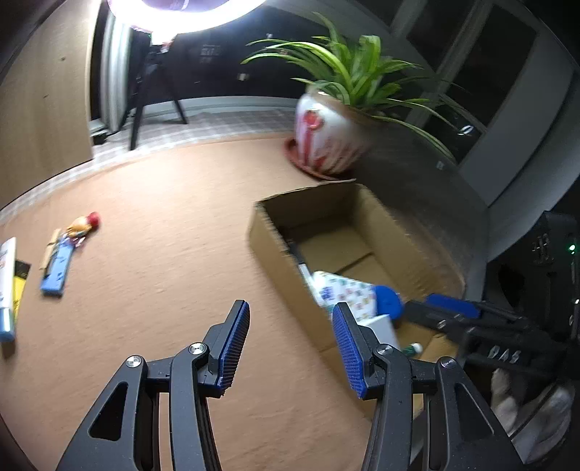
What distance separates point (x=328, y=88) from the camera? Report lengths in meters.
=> 0.281m, roughly.
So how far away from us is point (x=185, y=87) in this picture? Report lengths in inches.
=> Roughly 15.7in.
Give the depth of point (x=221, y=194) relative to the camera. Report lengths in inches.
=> Roughly 11.7in from the viewpoint.
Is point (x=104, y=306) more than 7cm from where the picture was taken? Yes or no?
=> yes
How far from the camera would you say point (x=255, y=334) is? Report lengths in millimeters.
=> 203mm or so.
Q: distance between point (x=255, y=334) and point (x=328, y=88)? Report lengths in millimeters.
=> Roughly 353mm.
